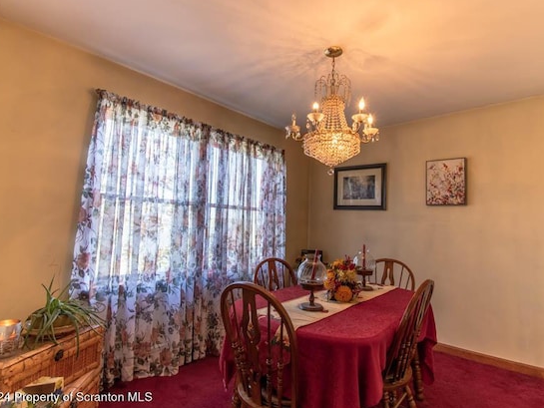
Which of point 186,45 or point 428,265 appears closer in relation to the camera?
point 186,45

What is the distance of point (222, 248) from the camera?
311 cm

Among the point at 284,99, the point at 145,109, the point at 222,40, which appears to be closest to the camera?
the point at 222,40

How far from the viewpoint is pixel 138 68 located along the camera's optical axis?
8.46 feet

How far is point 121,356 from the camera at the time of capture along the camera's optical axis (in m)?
2.41

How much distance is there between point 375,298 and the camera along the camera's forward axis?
7.00 ft

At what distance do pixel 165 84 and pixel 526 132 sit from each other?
3.34m

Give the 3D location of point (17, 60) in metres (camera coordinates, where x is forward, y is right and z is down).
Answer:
(2.05, -1.60, -0.91)

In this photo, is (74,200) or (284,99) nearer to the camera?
(74,200)

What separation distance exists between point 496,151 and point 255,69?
2.43m

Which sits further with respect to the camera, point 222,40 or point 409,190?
point 409,190

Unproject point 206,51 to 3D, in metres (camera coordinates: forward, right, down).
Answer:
(2.27, -0.47, -1.11)

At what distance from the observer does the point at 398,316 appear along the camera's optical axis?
175cm

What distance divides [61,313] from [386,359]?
1884 millimetres

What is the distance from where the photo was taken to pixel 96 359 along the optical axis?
2.06 m

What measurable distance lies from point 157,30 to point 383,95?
1.95 m

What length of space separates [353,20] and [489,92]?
169cm

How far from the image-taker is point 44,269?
6.97 feet

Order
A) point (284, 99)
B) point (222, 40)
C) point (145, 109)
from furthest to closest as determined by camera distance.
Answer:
point (284, 99)
point (145, 109)
point (222, 40)

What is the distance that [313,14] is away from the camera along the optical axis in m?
1.79

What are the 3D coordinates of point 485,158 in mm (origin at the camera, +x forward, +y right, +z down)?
(2945, 2128, -456)

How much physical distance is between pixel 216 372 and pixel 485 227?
2.83m

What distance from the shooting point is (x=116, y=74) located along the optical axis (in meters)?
2.50
